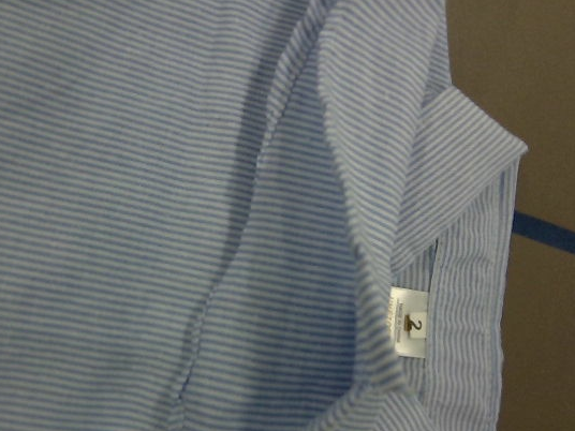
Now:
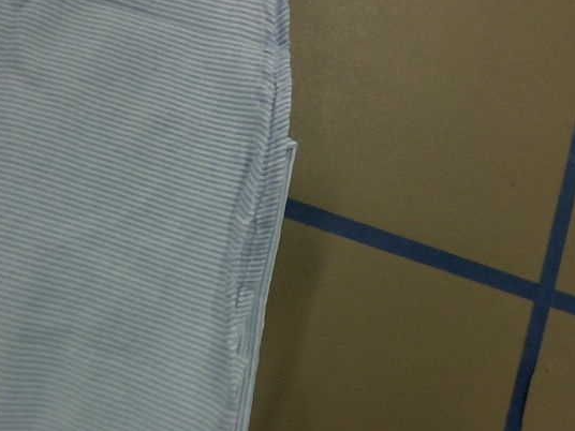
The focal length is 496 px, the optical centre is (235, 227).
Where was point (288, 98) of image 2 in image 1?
moved
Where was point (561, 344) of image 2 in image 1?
out of view
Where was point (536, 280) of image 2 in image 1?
out of view
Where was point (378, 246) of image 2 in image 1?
out of view
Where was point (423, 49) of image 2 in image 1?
out of view
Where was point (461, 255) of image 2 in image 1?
out of view
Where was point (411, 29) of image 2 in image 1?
out of view
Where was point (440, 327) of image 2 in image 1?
out of view
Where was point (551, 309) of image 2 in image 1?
out of view
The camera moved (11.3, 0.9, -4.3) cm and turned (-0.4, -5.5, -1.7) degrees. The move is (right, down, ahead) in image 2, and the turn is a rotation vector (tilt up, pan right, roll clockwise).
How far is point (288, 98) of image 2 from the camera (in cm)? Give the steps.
In image 1: it moved, so can't triangulate
Depth by eye ≈ 22.9 cm
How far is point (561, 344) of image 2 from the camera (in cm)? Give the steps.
In image 1: out of view, so can't triangulate
Depth by eye ≈ 26.5 cm
